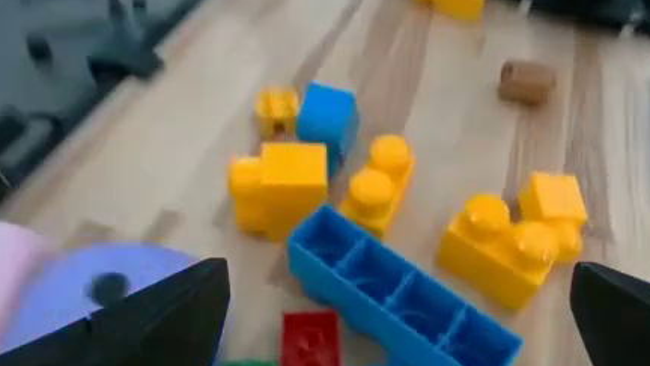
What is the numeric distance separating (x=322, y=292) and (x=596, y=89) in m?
0.340

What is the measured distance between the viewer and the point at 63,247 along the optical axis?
12.60 inches

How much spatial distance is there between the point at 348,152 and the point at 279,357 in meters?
0.157

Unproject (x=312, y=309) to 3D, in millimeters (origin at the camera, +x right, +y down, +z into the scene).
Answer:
(-7, 77, 298)

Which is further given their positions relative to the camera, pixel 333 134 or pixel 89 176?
pixel 89 176

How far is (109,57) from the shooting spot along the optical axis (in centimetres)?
42.6

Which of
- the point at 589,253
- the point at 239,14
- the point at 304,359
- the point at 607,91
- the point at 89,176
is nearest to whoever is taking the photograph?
the point at 304,359

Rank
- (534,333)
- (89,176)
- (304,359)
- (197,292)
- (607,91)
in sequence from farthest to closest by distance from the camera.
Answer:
(607,91) → (89,176) → (534,333) → (304,359) → (197,292)

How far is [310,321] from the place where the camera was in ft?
0.896

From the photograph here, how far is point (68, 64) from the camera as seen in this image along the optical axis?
1711mm

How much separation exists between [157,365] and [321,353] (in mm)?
197

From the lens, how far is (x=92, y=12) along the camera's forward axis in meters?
1.624

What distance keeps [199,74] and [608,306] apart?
396 millimetres

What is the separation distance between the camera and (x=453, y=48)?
472 millimetres

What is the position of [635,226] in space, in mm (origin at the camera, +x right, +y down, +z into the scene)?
(231, 32, 345)

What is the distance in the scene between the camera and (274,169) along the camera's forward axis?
0.288 m

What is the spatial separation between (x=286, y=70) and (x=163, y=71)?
10.5 centimetres

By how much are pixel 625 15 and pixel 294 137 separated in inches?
14.70

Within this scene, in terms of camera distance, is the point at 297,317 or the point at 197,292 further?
the point at 297,317

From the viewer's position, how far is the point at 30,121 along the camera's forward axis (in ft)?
1.187

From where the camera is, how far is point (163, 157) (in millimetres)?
371

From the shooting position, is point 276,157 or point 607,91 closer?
point 276,157

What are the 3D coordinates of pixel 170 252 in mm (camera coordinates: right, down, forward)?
(-72, 33, 235)
